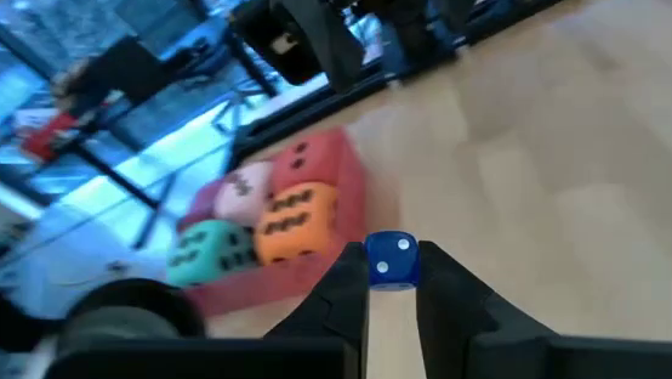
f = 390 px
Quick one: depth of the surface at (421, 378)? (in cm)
roughly 30.9 cm

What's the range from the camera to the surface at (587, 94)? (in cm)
roughly 39.9 cm

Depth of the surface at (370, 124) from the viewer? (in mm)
roughly 585 mm

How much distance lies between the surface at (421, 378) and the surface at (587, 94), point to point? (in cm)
roughly 32.8 cm

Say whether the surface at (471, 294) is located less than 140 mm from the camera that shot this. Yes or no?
yes

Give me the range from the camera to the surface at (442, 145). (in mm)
roughly 471 mm

